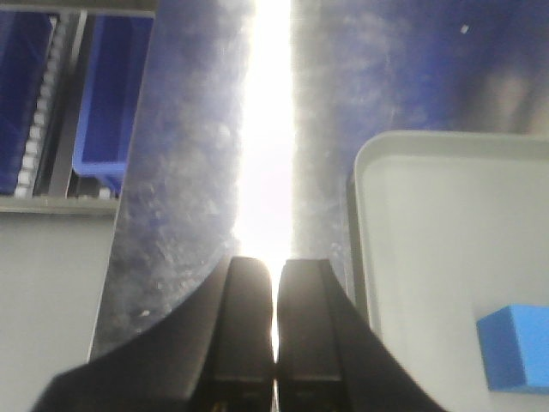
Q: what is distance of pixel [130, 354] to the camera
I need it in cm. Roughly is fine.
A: 7 centimeters.
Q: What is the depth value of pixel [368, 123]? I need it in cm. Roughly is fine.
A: 30 centimeters.
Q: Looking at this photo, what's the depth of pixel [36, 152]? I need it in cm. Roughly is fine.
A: 92 centimeters.
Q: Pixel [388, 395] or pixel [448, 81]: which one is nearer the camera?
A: Pixel [388, 395].
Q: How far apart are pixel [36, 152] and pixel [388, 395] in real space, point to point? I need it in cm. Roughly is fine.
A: 101 centimeters.
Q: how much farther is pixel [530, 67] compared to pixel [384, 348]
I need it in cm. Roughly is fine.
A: 26 centimeters.
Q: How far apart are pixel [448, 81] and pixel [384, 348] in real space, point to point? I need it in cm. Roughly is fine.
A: 30 centimeters.
